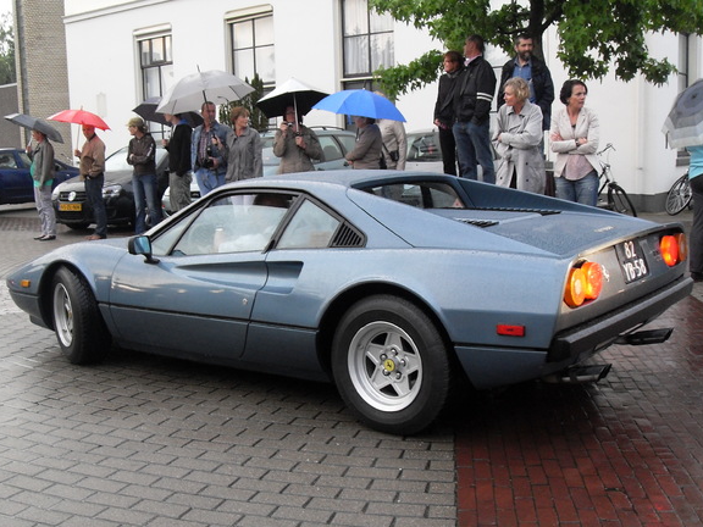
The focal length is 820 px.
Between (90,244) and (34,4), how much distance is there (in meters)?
25.1

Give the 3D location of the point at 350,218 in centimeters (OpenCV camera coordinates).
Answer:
(0, -24, 442)

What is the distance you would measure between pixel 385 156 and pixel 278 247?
6162mm

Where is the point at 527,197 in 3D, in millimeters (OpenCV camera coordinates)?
(1150, -434, 5364)

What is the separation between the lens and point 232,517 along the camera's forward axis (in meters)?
3.35

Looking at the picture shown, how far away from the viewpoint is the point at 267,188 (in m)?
4.91

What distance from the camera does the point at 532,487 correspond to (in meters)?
3.55

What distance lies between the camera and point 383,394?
4252 millimetres

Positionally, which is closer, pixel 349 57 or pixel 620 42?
pixel 620 42

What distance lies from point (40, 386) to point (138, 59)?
1966cm

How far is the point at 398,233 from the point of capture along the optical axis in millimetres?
4225

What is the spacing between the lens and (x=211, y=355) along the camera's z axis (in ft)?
16.0

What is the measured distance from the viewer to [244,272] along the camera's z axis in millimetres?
4713

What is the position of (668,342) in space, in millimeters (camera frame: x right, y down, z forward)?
(2297, 571, 5974)

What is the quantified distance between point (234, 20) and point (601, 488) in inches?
759

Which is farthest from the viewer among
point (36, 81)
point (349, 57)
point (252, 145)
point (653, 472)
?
point (36, 81)

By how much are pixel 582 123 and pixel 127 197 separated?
8.85 metres

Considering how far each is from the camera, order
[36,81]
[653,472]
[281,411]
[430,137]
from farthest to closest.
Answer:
[36,81] > [430,137] > [281,411] > [653,472]

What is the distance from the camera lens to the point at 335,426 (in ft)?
14.5

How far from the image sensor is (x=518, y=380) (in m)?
3.84

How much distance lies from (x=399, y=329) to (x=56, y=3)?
27.7 m

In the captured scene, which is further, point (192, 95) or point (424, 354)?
point (192, 95)

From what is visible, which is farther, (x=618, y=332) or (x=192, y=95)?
(x=192, y=95)
